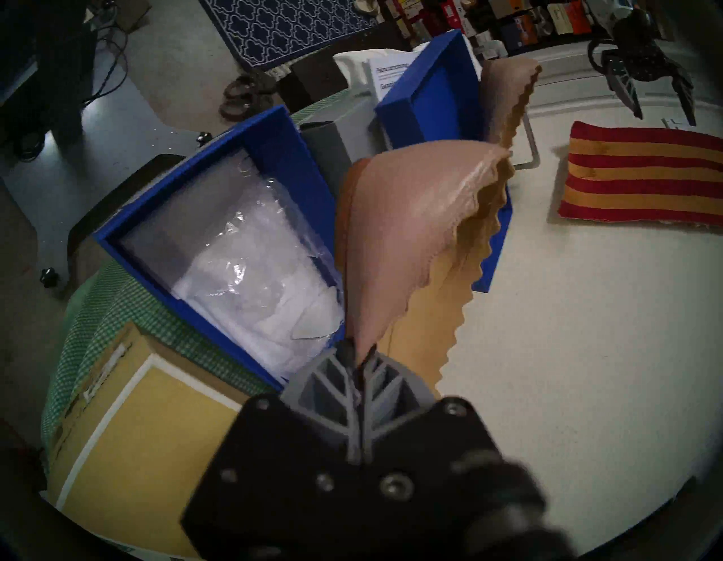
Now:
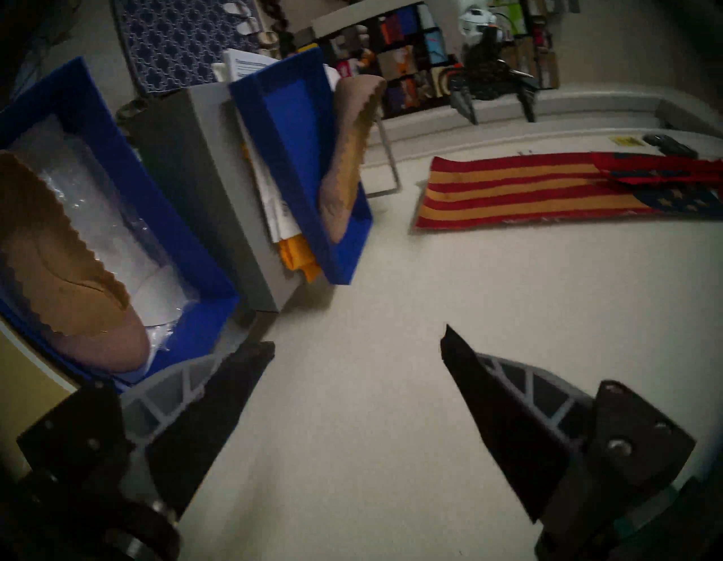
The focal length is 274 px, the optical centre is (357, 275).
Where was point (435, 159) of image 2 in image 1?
[575, 123]
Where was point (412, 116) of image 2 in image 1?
[532, 56]
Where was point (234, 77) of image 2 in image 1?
[378, 91]
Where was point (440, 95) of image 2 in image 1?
[560, 33]
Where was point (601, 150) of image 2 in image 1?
out of view
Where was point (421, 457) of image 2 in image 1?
[549, 482]
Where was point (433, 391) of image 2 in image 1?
[570, 421]
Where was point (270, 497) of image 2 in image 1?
hidden
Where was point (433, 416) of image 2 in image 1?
[566, 446]
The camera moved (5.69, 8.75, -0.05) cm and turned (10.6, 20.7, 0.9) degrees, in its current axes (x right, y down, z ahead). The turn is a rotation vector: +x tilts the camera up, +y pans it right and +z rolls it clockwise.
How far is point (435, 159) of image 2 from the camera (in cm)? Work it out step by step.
Same point in image 1: (575, 123)
Lens distortion: too large to triangulate
Estimated depth ≈ 76.8 cm
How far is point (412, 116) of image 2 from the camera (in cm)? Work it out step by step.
Same point in image 1: (532, 56)
Lens distortion: too large to triangulate
Estimated depth ≈ 181.7 cm
